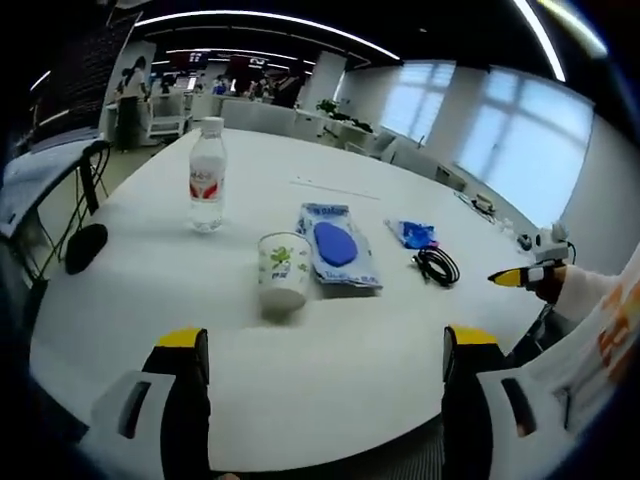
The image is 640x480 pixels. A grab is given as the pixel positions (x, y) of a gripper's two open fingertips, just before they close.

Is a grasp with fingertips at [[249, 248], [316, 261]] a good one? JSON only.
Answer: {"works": true}

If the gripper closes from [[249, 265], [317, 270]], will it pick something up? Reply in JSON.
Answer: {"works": true}

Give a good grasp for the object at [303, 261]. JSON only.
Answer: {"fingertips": [[249, 268], [316, 278]]}

